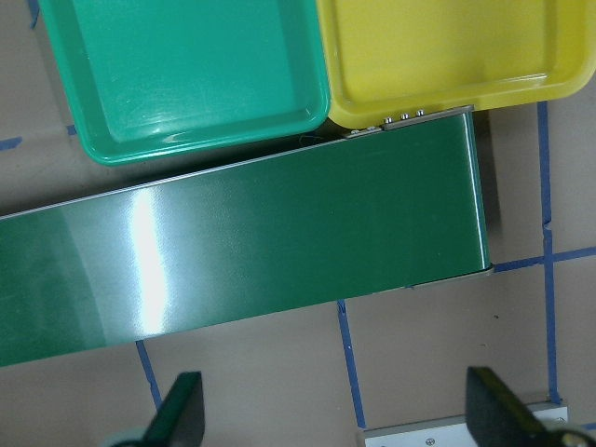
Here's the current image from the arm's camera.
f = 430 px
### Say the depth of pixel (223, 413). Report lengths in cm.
54.3 cm

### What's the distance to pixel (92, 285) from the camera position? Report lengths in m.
0.422 m

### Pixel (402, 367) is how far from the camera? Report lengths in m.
0.523 m

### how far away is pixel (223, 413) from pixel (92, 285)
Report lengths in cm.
24.0 cm

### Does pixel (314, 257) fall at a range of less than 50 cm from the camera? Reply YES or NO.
YES

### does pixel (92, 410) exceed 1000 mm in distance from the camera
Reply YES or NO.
NO

